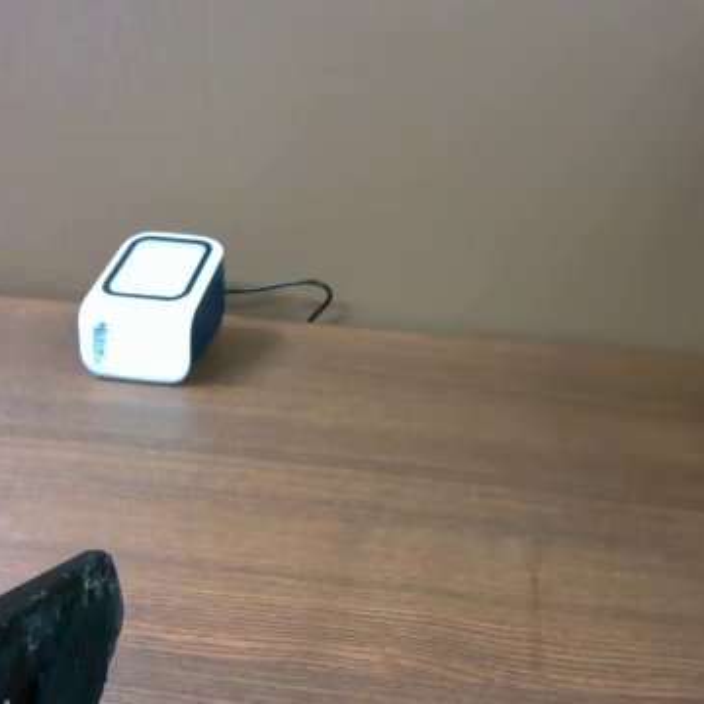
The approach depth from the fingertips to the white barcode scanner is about 0.382 meters.
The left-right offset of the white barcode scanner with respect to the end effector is 0.214 meters to the left.
